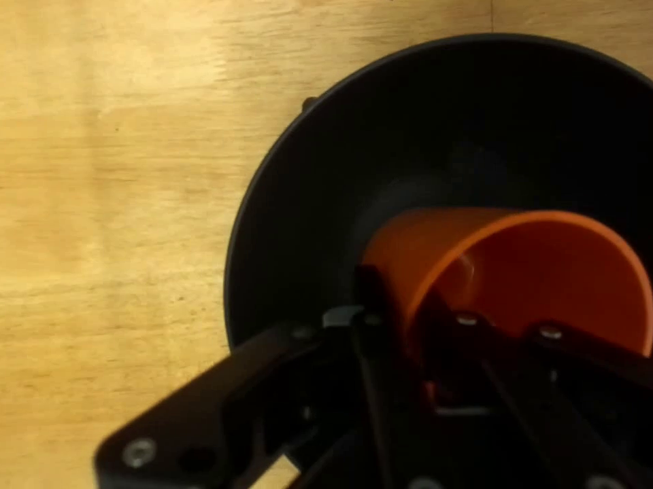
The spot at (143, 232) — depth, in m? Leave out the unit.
0.237
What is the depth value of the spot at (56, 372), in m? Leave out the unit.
0.246
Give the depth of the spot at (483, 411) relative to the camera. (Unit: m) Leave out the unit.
0.098
